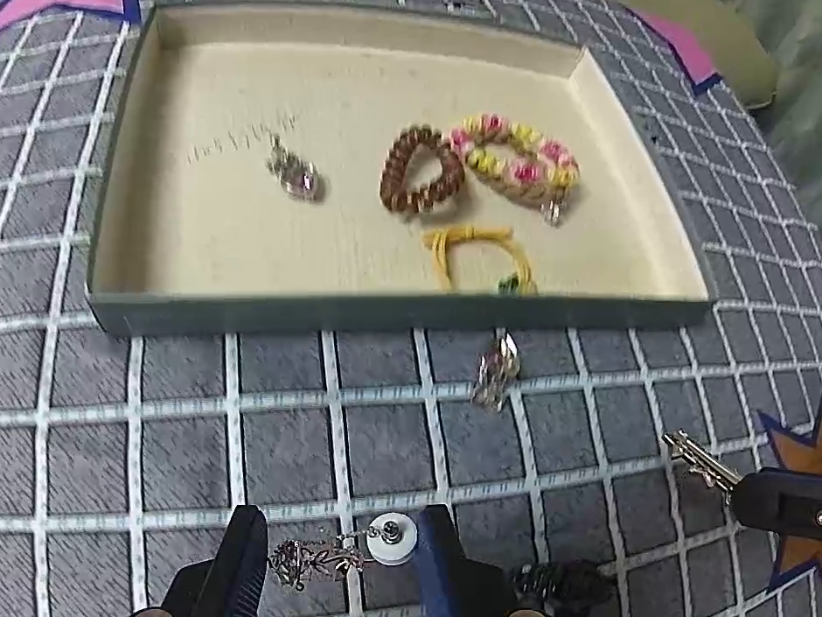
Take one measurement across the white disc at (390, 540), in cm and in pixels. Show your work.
True size ~ 1.4 cm
Edge pixels: (390, 512), (390, 566)
Apparent size = 566 - 512 = 54 px
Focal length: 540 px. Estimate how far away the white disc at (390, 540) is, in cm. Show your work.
Depth = focal length * true size / apparent size = 540 * 1.4 / 54 = 14.0 cm
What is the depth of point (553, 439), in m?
0.224
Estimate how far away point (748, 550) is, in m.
0.219
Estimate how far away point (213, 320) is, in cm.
20.5
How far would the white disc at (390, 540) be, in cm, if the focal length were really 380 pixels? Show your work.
Depth = focal length * true size / apparent size = 380 * 1.4 / 54 = 9.9 cm
